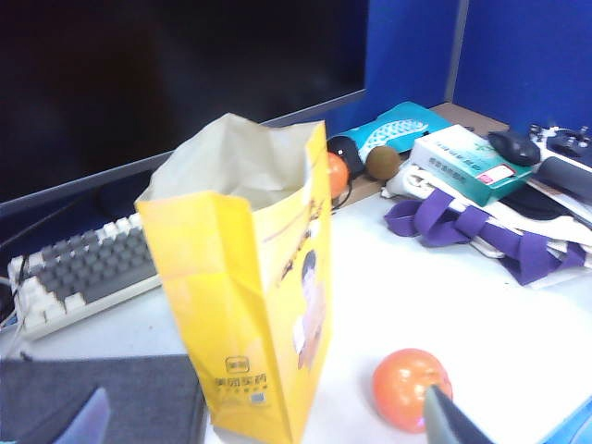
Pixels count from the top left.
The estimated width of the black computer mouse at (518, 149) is 0.045 m.
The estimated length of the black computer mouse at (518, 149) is 0.071 m.
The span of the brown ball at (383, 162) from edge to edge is 0.056 m.
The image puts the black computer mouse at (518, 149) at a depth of 0.627 m.
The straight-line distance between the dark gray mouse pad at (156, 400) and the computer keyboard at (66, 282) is 0.231 m.
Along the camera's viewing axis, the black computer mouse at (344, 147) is 0.747 m out.
